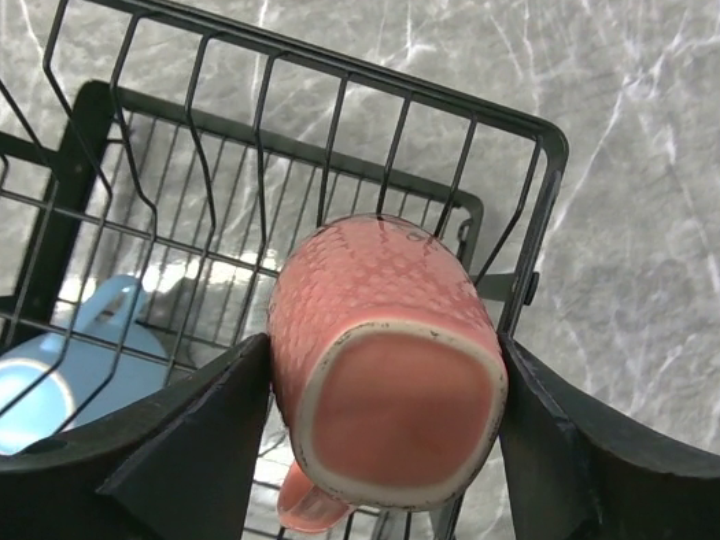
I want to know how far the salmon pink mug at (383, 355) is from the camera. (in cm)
It's 11.2 centimetres away.

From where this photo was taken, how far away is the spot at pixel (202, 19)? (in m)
Its depth is about 0.185 metres.

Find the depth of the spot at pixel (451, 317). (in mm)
Somewhere near 118 millimetres.

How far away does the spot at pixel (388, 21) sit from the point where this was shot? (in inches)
16.9 inches, roughly.

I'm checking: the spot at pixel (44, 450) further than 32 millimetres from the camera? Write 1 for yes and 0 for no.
1

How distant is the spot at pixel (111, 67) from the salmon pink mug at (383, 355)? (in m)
I get 0.421 metres.

